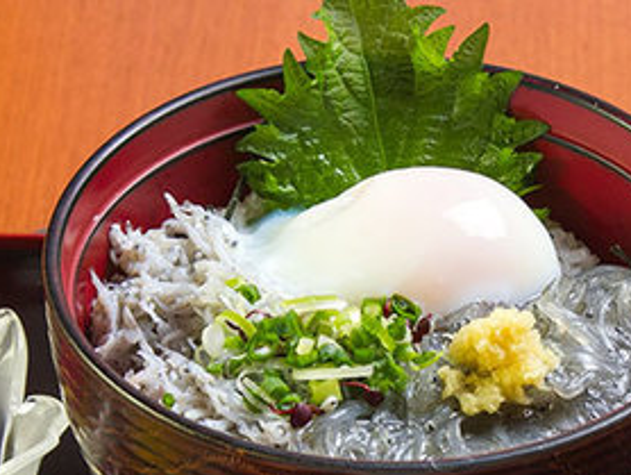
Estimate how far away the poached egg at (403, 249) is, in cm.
81.4
